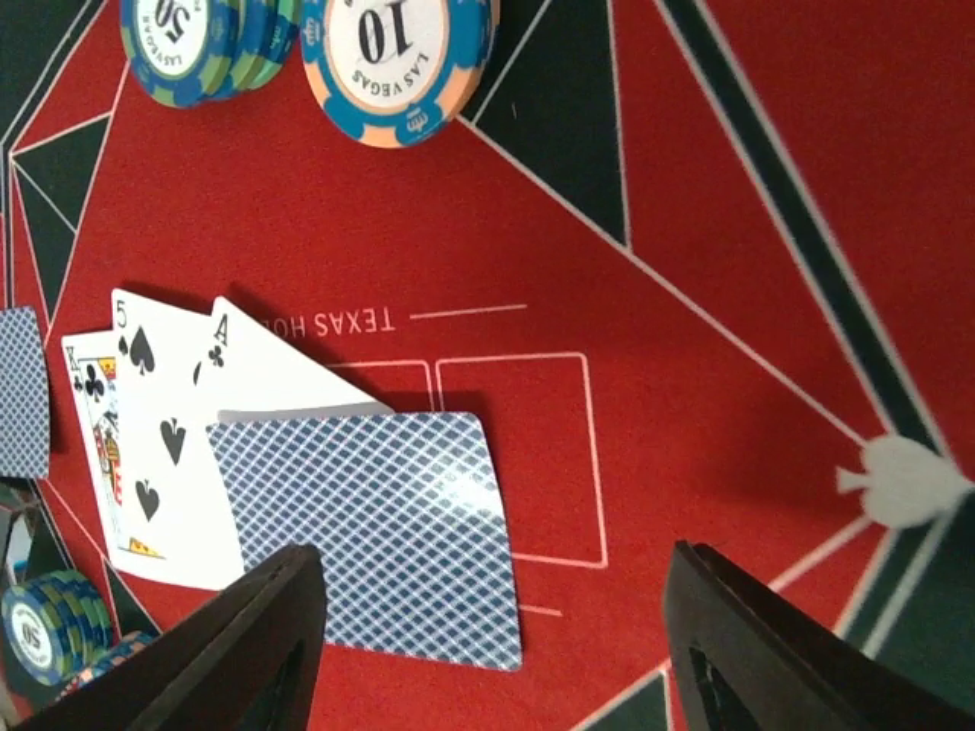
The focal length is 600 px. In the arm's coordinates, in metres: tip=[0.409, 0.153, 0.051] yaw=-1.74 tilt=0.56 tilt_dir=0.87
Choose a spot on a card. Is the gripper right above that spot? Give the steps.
Card: at (174, 495)
Spot straight below the gripper: (569, 507)
Error right in the image ≈ -0.128 m
Error up in the image ≈ -0.022 m, ignoring height (the point only appears above the landing spot because of the viewpoint)
Image right, in the arm's axes = (cos(yaw), sin(yaw)) = (cos(-1.74), sin(-1.74)) = (-0.168, -0.986)
Image up, in the arm's axes = (-sin(yaw), cos(yaw)) = (0.986, -0.168)
Move = error right × image right + error up × image up = -0.128 × (-0.168, -0.986) + (-0.022) × (0.986, -0.168) = (0.000, 0.130) m
Target = tip + move = (0.409, 0.153) + (0.000, 0.130) = (0.409, 0.283) m
Length of the move = √(0.000² + 0.130²) = 0.130 m
Lined up (within 0.02 m)? 0.130 ≥ 0.02, so no
